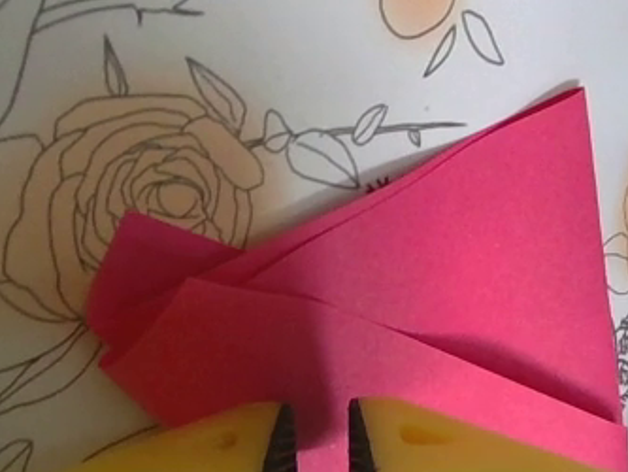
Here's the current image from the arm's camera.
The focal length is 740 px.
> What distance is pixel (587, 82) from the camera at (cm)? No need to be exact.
~11 centimeters
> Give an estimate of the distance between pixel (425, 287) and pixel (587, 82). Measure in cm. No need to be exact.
~4 centimeters
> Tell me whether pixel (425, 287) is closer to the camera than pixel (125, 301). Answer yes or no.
no
